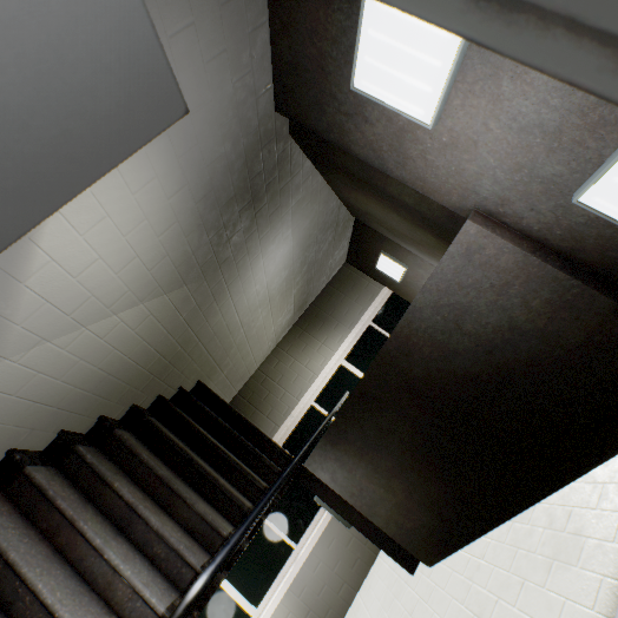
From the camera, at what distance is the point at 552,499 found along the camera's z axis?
2611 millimetres

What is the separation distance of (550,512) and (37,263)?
3.36 m

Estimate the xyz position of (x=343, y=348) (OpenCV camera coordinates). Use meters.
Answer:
(0.60, 0.65, 6.49)

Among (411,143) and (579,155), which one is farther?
(411,143)

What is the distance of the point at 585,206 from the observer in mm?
1687

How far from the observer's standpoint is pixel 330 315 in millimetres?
6747

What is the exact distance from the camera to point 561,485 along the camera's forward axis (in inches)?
101

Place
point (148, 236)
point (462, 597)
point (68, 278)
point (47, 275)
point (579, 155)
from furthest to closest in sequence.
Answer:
point (462, 597) → point (148, 236) → point (68, 278) → point (47, 275) → point (579, 155)

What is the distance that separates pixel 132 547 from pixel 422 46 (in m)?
3.20

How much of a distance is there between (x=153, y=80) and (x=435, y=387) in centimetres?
256

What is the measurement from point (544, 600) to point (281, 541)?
4.15 metres

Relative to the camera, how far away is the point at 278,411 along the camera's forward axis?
239 inches

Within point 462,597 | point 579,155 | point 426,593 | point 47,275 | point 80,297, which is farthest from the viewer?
point 426,593

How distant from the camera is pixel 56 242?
179cm

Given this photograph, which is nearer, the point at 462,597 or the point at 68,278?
the point at 68,278

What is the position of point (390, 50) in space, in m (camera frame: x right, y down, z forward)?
(0.38, -1.21, 1.69)

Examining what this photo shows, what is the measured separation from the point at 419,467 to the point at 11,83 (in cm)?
338

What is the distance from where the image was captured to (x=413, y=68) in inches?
66.8

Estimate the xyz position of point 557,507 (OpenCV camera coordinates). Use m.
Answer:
(1.63, 1.29, 2.52)

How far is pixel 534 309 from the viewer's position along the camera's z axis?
2159 mm

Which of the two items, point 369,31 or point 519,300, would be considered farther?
point 519,300

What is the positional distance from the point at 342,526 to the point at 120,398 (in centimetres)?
385

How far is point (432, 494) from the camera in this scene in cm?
325
